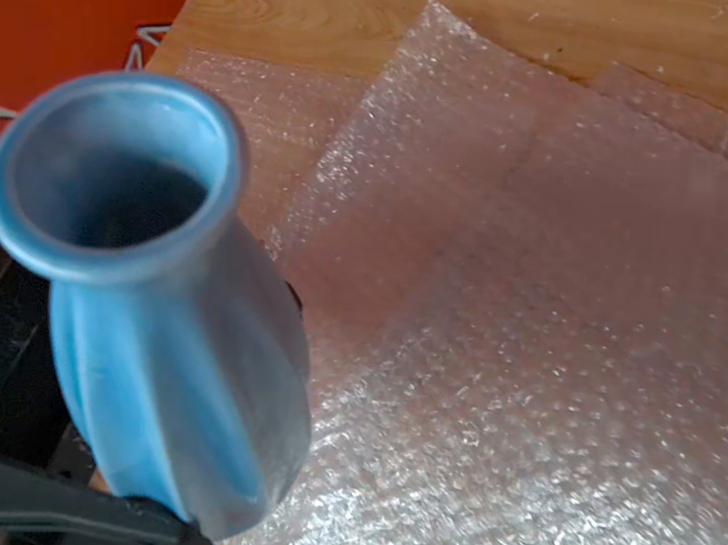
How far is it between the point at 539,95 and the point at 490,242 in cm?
8.4

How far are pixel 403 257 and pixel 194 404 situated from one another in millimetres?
245

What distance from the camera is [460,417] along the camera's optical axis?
0.30 meters

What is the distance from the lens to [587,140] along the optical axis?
12.37 inches

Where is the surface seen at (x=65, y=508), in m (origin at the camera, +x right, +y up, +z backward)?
(-0.072, -0.053, -0.146)

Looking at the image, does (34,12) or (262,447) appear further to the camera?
(34,12)

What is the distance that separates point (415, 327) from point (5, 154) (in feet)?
0.85

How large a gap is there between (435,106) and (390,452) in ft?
0.66

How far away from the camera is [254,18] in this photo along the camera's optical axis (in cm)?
55.6

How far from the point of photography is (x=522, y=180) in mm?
329

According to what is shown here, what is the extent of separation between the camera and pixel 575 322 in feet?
0.94

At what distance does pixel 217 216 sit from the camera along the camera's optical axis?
0.316ft

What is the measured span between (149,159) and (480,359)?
0.751 ft

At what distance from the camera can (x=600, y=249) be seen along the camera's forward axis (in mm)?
293

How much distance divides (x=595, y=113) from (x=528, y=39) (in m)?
0.08

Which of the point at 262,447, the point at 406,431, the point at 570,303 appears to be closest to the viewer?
the point at 262,447

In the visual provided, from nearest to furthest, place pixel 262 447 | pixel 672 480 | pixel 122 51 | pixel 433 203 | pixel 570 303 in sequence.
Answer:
pixel 262 447 < pixel 672 480 < pixel 570 303 < pixel 433 203 < pixel 122 51

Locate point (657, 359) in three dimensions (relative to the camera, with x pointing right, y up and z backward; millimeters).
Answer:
(125, -34, -263)

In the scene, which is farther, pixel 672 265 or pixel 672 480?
pixel 672 265

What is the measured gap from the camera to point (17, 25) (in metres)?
0.60

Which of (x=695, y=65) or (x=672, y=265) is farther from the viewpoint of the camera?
(x=695, y=65)

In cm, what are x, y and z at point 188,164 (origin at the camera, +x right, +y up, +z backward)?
(-3.2, 1.9, -11.0)

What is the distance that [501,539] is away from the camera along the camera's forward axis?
271 mm
